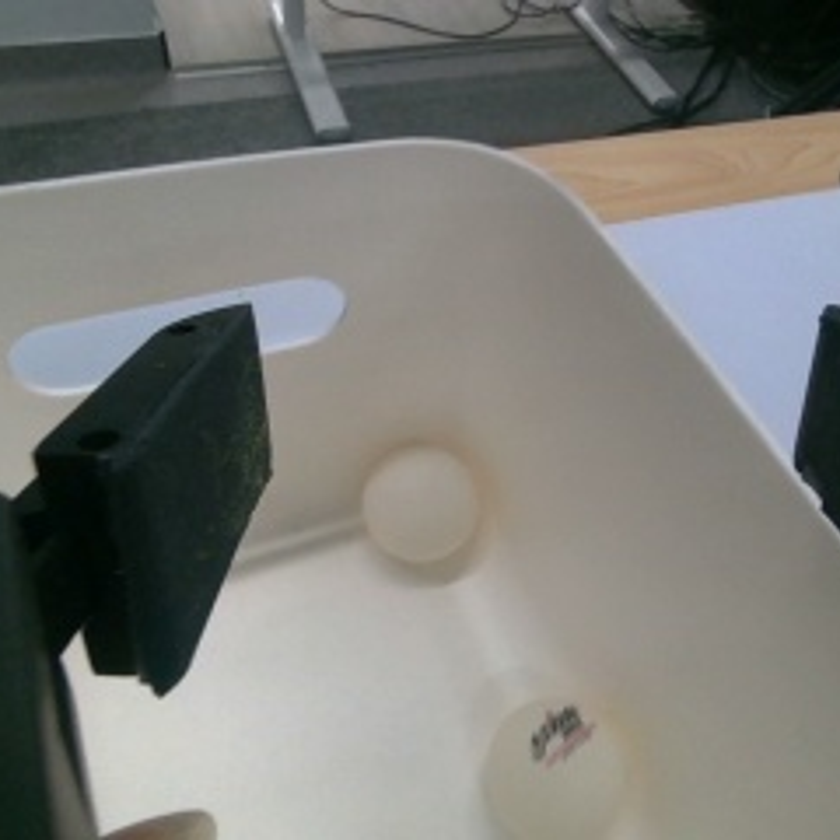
The white ball at 421,502 — how wide is it in reality? In centimeters, please. Digits only.
4.1
Order the white ball at 421,502 and the white bin by distance to the camera: which is closest?
white bin
